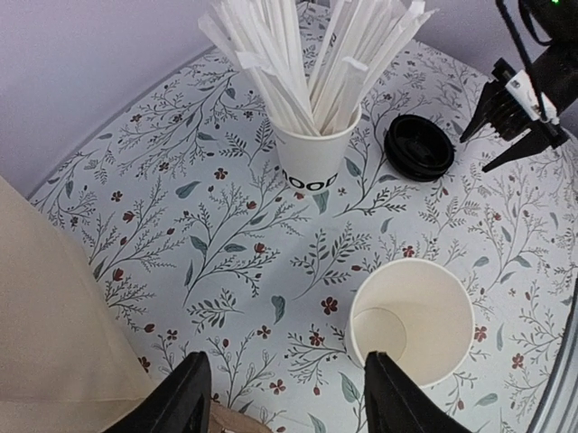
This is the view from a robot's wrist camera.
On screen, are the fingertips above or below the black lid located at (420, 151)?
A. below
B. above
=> A.
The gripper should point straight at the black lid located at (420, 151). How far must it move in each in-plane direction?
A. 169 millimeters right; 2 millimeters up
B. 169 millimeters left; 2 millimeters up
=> A.
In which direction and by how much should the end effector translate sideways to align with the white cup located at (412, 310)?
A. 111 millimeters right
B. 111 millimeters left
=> A.
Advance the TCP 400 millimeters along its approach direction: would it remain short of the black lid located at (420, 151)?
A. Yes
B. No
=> B.
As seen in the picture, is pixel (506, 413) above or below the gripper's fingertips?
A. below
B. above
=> A.
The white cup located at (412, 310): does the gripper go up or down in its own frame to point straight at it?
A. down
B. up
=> A.
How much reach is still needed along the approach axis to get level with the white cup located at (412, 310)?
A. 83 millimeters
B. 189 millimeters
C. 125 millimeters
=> C.
